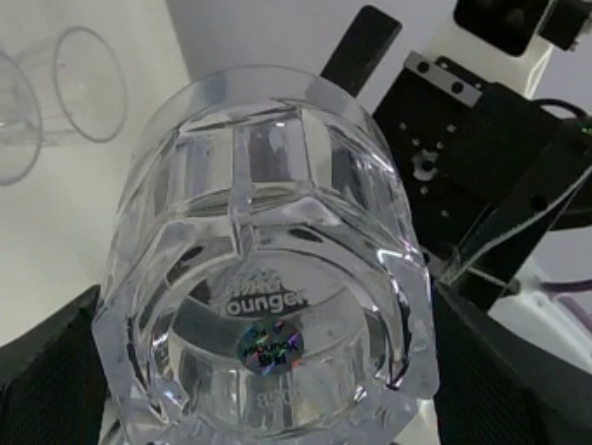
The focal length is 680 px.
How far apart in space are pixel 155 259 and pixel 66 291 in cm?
47.0

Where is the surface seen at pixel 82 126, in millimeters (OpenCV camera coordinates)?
(-192, -87, 604)

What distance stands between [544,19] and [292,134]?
21.5cm

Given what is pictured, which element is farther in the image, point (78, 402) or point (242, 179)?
point (242, 179)

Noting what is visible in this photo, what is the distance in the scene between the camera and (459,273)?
0.911 feet

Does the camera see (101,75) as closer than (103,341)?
No

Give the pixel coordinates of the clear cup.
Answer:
(264,298)

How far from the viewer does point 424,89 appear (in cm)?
34.3

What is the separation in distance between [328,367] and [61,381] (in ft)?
0.19

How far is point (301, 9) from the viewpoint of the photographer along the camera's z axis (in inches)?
31.98

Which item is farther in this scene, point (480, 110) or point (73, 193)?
point (73, 193)

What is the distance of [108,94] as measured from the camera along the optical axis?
0.64 metres

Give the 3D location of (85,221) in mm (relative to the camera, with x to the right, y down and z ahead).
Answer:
(-186, -1, 597)

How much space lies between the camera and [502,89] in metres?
0.32

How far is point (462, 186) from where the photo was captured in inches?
12.68

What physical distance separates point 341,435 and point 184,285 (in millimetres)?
45

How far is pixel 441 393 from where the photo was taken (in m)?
0.13

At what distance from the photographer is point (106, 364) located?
125 mm
